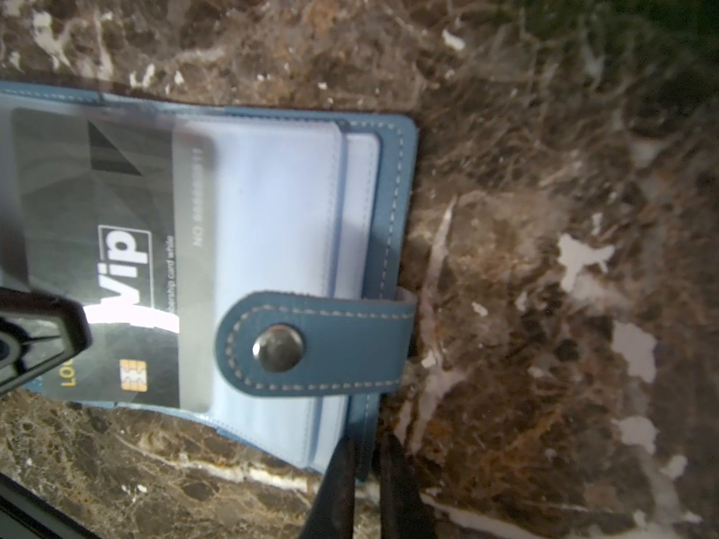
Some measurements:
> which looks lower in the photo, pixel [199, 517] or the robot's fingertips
Pixel [199, 517] is lower in the photo.
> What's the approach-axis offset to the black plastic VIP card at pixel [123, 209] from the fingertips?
Around 3.2 cm forward.
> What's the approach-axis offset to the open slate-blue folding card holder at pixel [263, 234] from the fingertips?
Around 2.0 cm forward.
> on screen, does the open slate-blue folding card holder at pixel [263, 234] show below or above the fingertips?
The open slate-blue folding card holder at pixel [263, 234] appears above the fingertips in the photo.
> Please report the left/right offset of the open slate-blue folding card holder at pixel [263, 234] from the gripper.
From here, 2.7 cm left.
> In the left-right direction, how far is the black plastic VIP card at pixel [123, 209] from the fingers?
It's 7.4 cm left.
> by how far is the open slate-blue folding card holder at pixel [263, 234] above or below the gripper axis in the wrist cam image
Around 6.0 cm up, I think.
